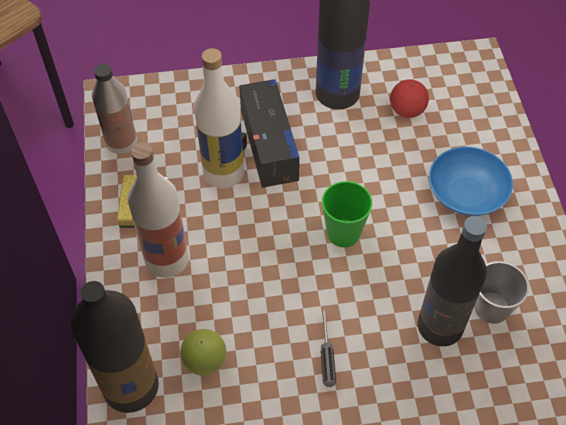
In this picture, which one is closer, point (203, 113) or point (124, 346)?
point (124, 346)

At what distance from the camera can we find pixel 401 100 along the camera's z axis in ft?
5.12

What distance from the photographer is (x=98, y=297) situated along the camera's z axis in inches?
41.09

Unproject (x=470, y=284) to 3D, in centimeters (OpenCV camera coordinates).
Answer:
(26.6, 10.2, 118.2)

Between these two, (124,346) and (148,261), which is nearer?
(124,346)

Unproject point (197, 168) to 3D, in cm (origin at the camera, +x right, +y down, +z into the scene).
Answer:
(-15.9, -8.2, 154.2)

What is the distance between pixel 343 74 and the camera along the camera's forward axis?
1538 mm

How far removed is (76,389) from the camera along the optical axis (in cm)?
213.8

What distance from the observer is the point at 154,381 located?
1.27 metres

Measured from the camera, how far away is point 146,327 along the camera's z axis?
4.471 feet

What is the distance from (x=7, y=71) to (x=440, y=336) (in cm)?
196.1

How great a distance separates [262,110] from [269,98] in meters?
0.03

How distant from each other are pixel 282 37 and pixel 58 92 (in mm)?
794

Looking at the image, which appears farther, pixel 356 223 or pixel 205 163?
pixel 205 163

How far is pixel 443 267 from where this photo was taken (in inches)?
46.82

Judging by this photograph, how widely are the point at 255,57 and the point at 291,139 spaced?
1358mm

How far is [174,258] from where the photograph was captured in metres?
1.37
